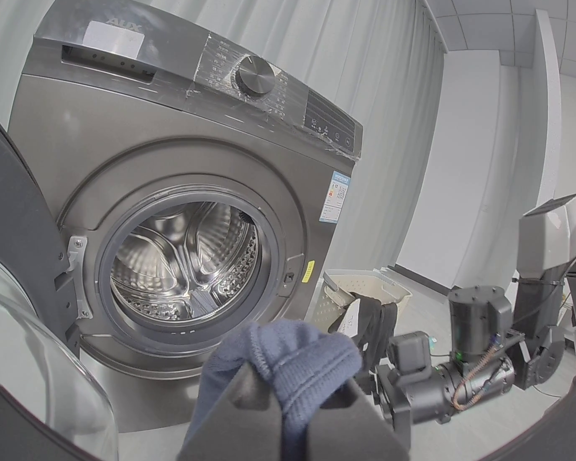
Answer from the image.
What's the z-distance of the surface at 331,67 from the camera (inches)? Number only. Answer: 39.0
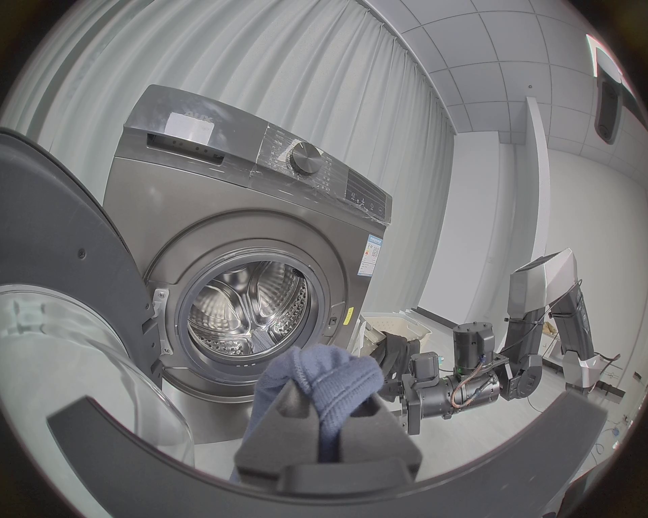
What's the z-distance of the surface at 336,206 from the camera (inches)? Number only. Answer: 14.1
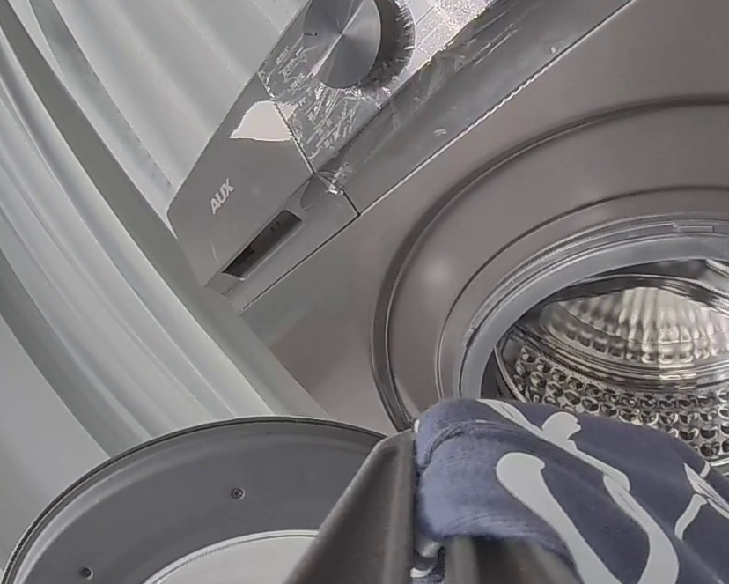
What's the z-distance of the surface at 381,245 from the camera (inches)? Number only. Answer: 12.3
